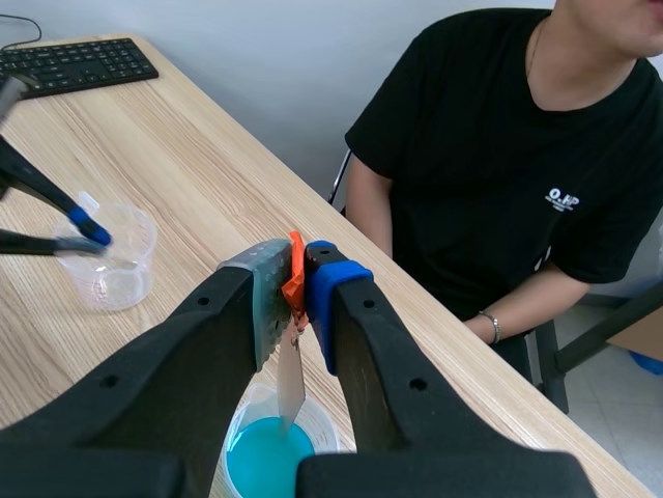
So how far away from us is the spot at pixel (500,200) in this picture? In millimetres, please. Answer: 638
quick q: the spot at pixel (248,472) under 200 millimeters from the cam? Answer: No
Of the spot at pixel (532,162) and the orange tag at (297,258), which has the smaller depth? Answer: orange tag at (297,258)
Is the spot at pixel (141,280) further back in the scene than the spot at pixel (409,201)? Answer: No
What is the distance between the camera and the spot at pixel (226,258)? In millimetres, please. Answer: 521
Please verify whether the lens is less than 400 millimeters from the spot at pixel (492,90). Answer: No
